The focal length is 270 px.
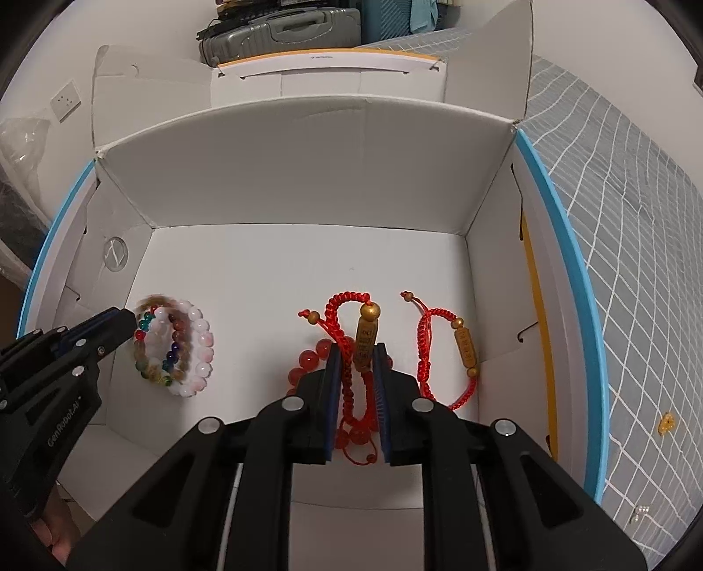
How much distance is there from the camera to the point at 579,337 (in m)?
0.079

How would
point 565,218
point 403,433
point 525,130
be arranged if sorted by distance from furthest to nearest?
point 525,130
point 565,218
point 403,433

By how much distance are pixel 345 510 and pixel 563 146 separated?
628 millimetres

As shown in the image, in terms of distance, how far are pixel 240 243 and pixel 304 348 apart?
0.114 m

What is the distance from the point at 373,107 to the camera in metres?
0.132

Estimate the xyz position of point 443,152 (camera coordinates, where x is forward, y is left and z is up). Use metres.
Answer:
(0.155, -0.055, 0.087)

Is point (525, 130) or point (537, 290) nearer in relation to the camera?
point (537, 290)

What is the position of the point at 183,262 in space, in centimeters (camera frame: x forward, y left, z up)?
(21.9, 16.7, 2.2)

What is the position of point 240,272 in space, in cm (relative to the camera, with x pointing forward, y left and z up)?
(21.4, 10.1, 1.2)

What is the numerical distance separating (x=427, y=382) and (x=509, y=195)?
0.136 meters

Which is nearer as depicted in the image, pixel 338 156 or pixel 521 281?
pixel 521 281

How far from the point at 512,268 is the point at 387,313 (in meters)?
0.095

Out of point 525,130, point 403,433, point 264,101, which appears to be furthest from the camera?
point 525,130

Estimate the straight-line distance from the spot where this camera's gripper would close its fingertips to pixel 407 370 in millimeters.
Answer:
65

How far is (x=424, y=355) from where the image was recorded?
0.185 metres

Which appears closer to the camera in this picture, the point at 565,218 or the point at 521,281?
the point at 565,218

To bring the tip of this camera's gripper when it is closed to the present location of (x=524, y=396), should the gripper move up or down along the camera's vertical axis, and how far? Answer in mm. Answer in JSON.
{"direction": "down", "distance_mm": 22}

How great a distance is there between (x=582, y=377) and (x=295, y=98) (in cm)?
19.8

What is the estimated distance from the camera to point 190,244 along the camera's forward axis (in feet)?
0.745

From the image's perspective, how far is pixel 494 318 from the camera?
165 millimetres

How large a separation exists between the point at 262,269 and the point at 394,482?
0.193m

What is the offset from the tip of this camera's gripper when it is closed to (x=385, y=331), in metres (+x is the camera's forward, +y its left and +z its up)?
(0.064, -0.018, 0.003)

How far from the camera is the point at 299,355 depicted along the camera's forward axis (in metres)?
0.186

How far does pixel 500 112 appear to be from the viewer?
0.480 ft

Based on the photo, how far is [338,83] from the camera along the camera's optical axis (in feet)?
0.970

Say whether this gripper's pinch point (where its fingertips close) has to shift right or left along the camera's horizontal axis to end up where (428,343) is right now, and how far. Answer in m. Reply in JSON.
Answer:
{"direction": "right", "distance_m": 0.049}

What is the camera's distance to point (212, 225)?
0.775ft
